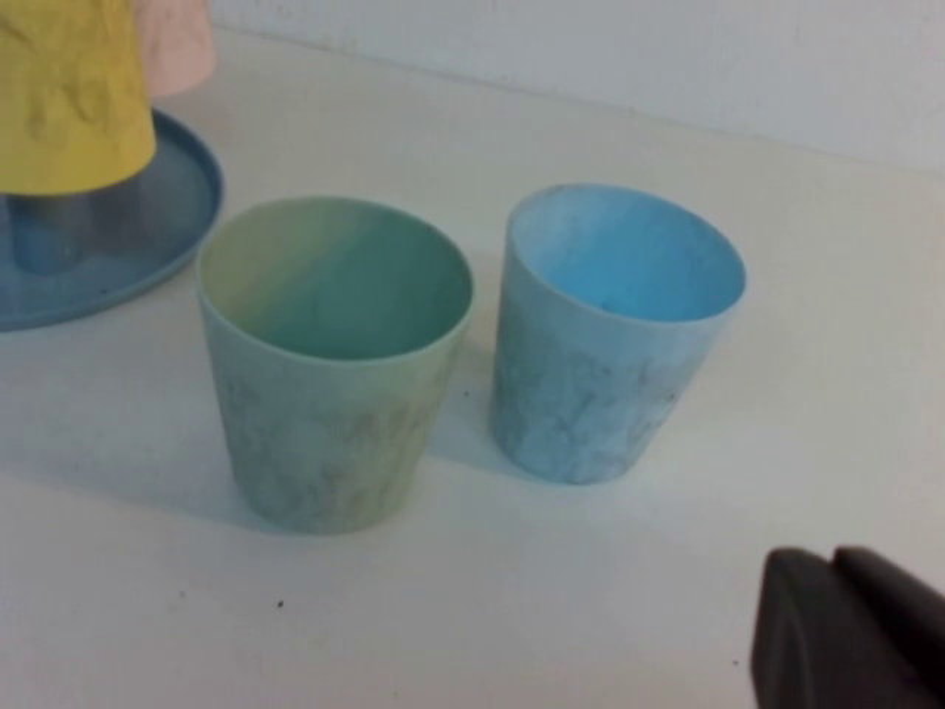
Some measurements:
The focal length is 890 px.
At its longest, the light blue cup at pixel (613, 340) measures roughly 106mm.
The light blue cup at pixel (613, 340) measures 70mm across.
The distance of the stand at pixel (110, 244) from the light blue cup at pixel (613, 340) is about 228mm.
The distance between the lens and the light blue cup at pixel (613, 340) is 274mm.
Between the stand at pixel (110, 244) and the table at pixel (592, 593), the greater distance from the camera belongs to the stand.
